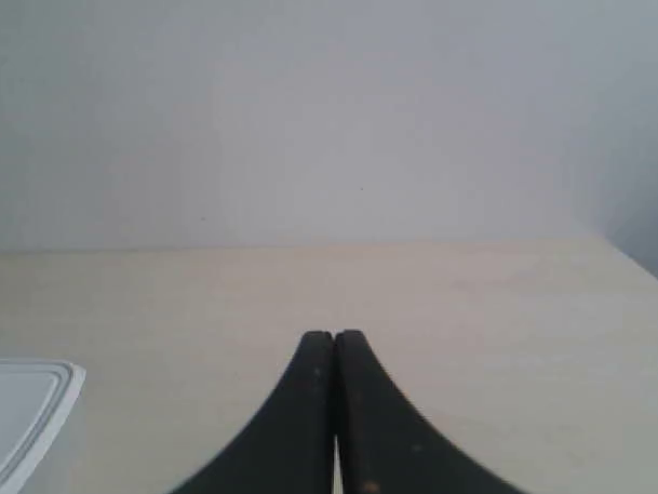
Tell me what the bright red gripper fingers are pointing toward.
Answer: The fingers are black, not red; they point toward the bare tabletop.
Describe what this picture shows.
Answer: A dark two-fingered gripper points over a mostly empty pale tabletop, with a white-rimmed object at the left edge and a plain light wall behind.
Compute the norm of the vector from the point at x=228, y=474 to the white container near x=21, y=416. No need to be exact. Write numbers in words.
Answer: Forty-one centimetres
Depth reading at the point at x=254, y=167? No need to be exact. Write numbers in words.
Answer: Sixty-three centimetres
